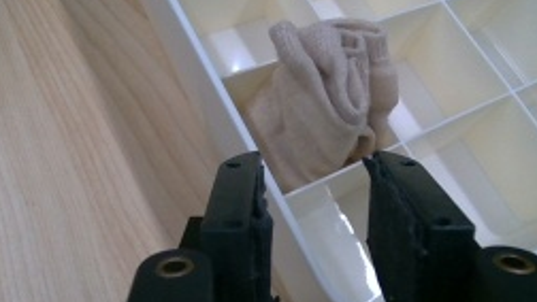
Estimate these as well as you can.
- Can you tell how far the rolled beige cloth seen at (329, 103) is from the camera (metres)? Format: JSON
- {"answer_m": 0.164}
- Determine whether the rolled beige cloth seen at (329, 103) is narrower than 0.027 meters. Format: JSON
- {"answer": false}
